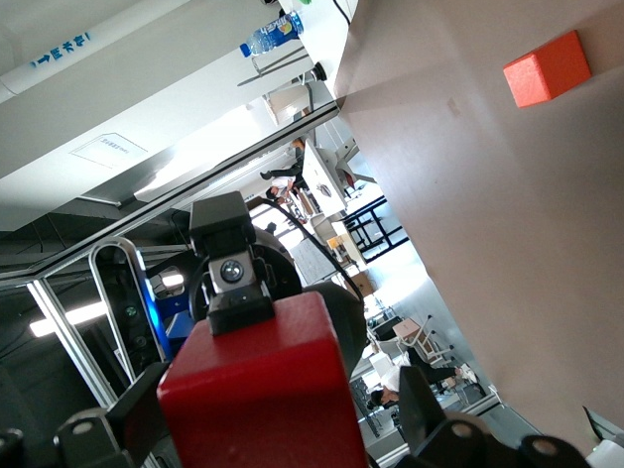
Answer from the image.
Need depth of the block at <263, 397> from the camera.
A) 74 millimeters
B) 119 millimeters
Answer: B
Is the point at <369, 51> farther from the camera than the point at <112, 414>, or is it the other way around?
A) the point at <112, 414>
B) the point at <369, 51>
Answer: B
Please tell me the depth of the point at <187, 322> as seen from the camera.
A) 512 millimeters
B) 248 millimeters
C) 1057 millimeters
Answer: B
From the camera's point of view, which is nearer: the point at <130, 114> or the point at <139, 440>?
A) the point at <139, 440>
B) the point at <130, 114>
Answer: A
How long would a straight line from the block at <263, 397> to the point at <139, 440> be?
A) 62 millimeters
B) 20 millimeters
C) 43 millimeters
D) 29 millimeters
Answer: C
How far is the point at <167, 59> from me, looking through this camera?
A) 1104 millimeters
B) 2410 millimeters
Answer: B
What's the camera depth reading for the point at <471, 290>?
A) 1559 millimeters
B) 630 millimeters
C) 991 millimeters
Answer: C
